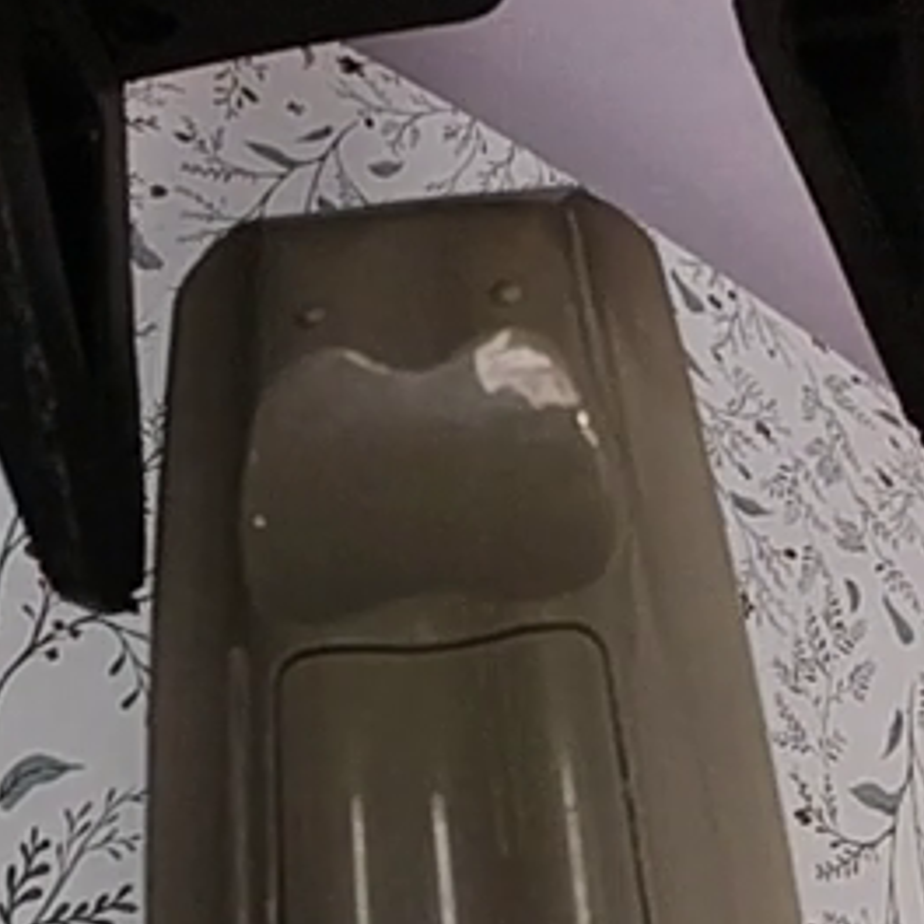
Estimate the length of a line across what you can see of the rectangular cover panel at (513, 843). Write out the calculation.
Actual size ≈ 4.5 cm
Edge pixels: (148, 872), (783, 823)
Apparent size = sqrt((783 - 148)^2 + (872 - 823)^2) = 637 px
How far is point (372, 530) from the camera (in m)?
0.085
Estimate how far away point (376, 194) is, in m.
0.551
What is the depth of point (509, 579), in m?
0.084
